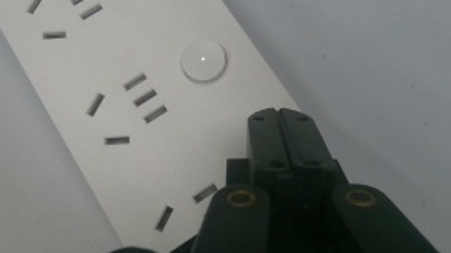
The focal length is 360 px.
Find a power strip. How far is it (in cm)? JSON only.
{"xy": [153, 79], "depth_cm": 11.5}
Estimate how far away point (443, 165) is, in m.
0.140
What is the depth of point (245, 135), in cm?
11.1
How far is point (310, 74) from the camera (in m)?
0.148
